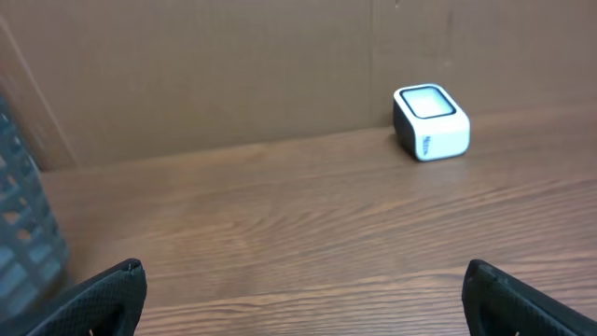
Judging by eye, pixel [556, 203] is 0.367 meters from the camera.
Going straight from pixel [493, 43] to pixel [437, 95] covers 0.185 meters.
Pixel [548, 176] sits 0.414 meters from the camera.
